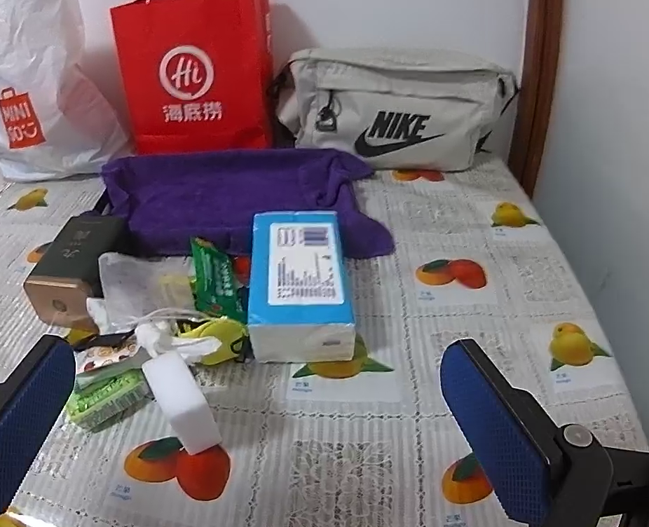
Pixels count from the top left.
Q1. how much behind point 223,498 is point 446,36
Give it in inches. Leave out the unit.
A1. 15.5

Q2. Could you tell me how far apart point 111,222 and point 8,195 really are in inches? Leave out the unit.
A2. 13.5

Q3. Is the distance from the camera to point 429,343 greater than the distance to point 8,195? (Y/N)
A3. N

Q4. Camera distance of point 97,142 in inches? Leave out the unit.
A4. 23.8

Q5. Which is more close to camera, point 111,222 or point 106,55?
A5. point 111,222

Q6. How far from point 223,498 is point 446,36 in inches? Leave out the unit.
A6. 29.8

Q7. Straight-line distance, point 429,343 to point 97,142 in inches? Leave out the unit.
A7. 22.6

